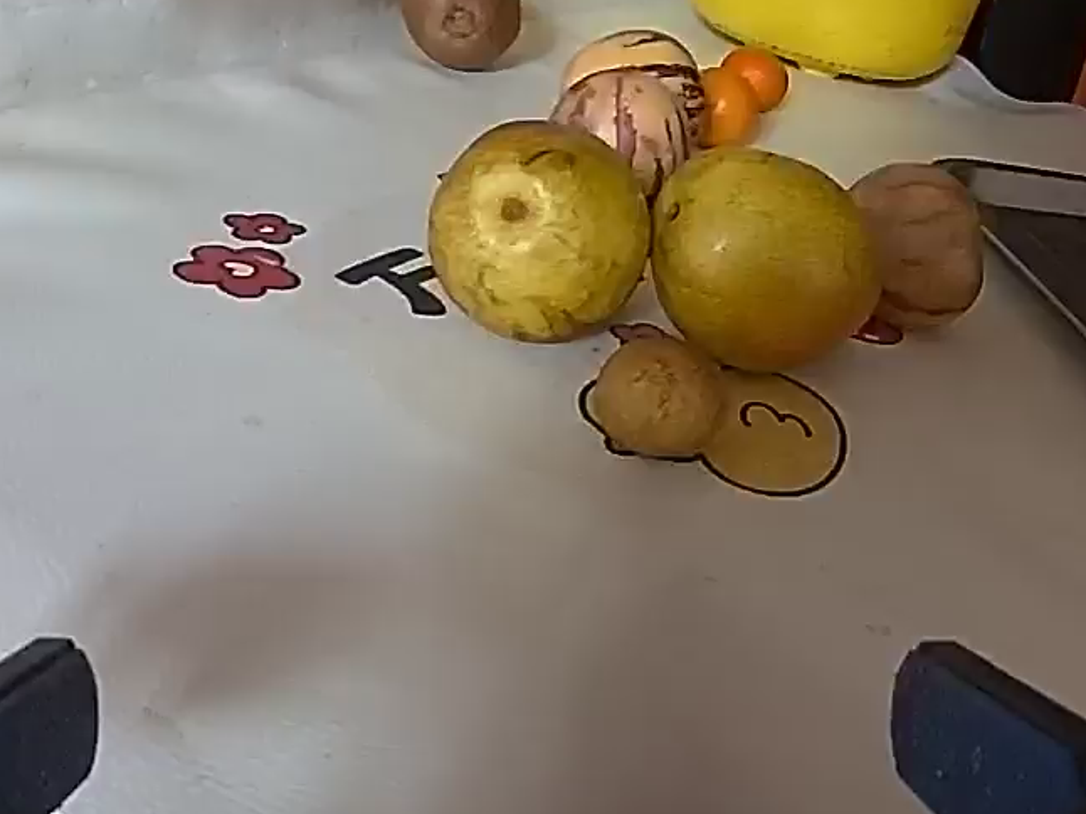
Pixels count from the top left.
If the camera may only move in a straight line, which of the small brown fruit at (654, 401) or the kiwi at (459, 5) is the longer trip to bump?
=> the kiwi
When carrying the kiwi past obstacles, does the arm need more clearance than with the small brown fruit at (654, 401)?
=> yes
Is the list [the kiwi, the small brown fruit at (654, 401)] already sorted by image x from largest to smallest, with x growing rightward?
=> no
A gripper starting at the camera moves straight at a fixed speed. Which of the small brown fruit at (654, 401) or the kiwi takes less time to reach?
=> the small brown fruit
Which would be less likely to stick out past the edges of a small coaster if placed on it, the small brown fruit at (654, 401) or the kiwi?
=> the small brown fruit
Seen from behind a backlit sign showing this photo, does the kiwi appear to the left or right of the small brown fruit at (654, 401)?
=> right
